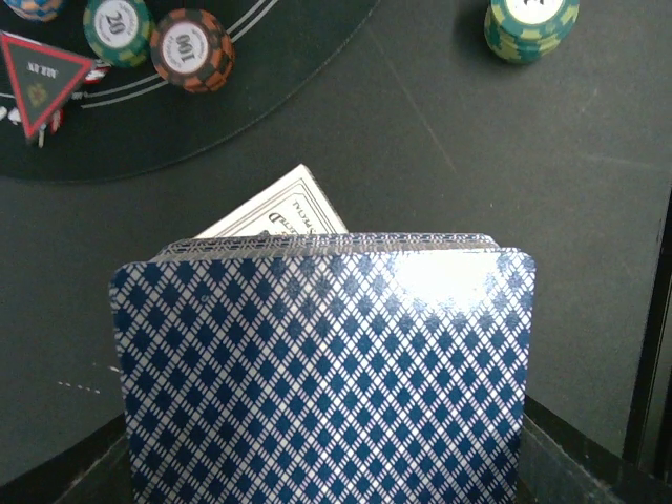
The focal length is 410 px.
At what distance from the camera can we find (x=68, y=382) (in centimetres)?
27.1

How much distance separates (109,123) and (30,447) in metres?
0.226

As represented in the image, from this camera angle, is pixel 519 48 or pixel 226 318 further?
pixel 519 48

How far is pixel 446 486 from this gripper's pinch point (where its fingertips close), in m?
0.032

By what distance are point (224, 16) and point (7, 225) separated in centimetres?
19.3

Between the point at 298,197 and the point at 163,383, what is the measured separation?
0.166 meters

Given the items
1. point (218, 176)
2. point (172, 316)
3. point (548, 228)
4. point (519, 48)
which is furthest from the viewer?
point (218, 176)

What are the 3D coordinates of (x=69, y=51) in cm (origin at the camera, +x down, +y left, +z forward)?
(-12.3, 16.2, 24.7)

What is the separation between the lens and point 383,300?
0.064 m

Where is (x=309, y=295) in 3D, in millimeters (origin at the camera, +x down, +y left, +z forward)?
(6, 4, 62)

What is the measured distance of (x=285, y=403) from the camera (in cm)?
6.4

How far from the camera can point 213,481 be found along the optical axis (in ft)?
0.213

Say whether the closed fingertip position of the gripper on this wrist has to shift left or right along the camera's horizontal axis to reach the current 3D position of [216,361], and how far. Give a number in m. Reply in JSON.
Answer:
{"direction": "left", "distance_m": 0.019}

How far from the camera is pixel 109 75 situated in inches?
9.65

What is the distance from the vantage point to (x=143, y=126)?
0.246 metres

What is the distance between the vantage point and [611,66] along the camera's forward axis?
212 millimetres

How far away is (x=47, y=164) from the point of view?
256 millimetres

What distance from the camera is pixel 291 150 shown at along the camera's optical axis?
9.33 inches

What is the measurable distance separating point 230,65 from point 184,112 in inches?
1.55

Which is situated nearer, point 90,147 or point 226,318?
point 226,318

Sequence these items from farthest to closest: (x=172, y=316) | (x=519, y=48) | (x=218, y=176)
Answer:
(x=218, y=176) → (x=519, y=48) → (x=172, y=316)

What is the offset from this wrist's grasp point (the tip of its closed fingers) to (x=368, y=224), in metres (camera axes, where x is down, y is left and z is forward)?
(-0.051, -0.017, 0.140)

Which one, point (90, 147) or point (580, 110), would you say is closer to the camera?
point (580, 110)

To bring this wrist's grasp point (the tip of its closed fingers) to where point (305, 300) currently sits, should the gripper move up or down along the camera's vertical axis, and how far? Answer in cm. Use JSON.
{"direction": "up", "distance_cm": 2.6}

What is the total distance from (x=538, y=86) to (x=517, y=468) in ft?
0.679

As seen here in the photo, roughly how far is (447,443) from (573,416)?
20.8 centimetres

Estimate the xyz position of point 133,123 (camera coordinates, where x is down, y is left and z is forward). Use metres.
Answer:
(-0.079, 0.122, 0.246)
